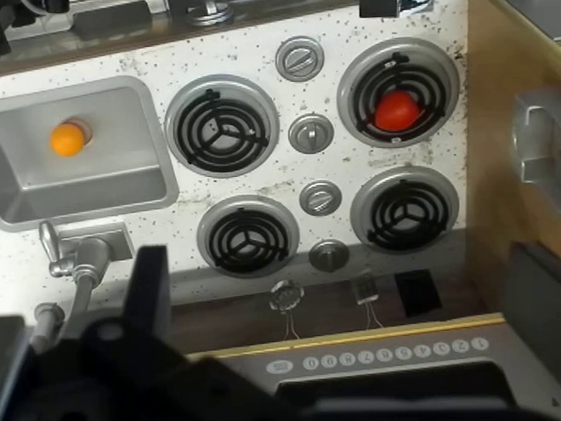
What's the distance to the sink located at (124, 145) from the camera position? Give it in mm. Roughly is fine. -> It's roughly 796 mm from the lens.
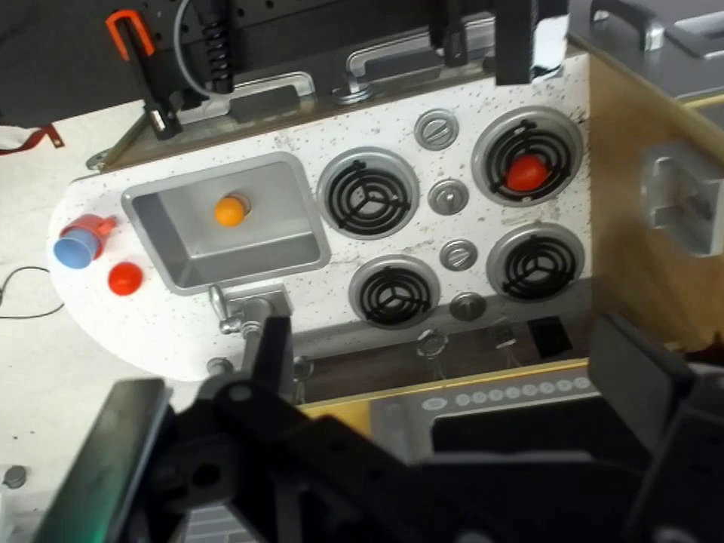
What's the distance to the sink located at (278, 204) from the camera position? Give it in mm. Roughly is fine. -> It's roughly 795 mm from the lens.
